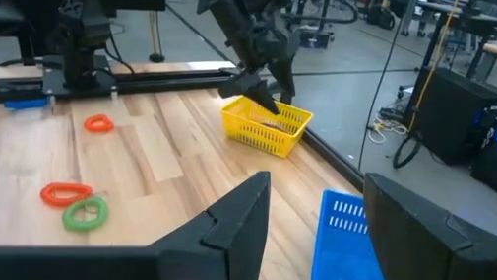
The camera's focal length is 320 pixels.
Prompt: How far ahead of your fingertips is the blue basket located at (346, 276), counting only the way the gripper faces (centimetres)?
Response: 20.4 centimetres along the approach axis.

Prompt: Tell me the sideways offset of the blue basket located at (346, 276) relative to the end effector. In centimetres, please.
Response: 5.5 centimetres right, approximately.

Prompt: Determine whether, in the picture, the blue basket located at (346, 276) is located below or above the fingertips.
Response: The blue basket located at (346, 276) appears below the fingertips in the picture.

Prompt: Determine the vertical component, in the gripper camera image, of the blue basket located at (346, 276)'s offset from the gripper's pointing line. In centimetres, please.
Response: Shift 24.8 centimetres down to line up.

